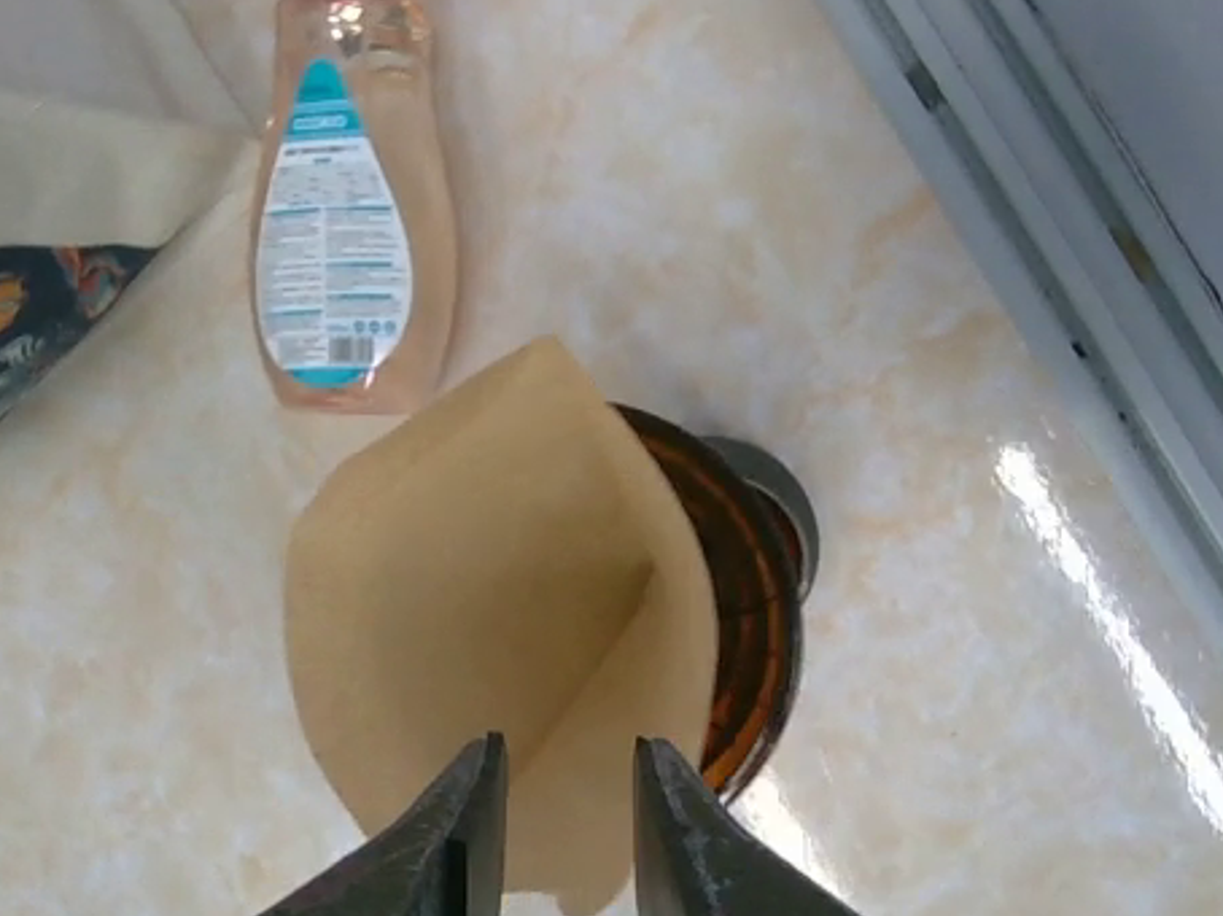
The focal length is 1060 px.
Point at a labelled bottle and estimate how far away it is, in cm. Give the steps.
Position in the image: (354, 200)
Edge pixels: (259, 185), (445, 185)
Size in the image = 445 - 259 = 186 px
True size ≈ 7.4 cm
Distance from the camera = focal length * true size / size in the image = 1060 * 7.4 / 186 = 42.2 cm
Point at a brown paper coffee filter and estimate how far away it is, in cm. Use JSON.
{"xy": [497, 569], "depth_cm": 24.6}
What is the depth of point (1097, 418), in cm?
39.7
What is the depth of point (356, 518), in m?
0.227
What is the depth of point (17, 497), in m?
0.535
